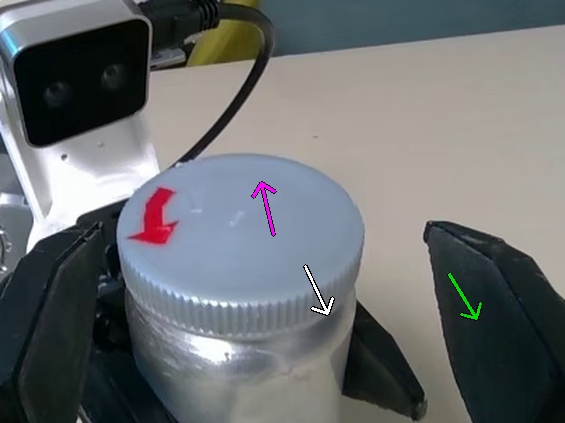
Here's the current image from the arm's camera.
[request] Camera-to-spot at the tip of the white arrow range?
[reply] 0.114 m.
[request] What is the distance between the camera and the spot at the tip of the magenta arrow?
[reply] 0.135 m.
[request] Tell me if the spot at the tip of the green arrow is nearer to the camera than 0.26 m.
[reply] Yes.
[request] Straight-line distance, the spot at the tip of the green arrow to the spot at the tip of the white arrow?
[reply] 0.028 m.
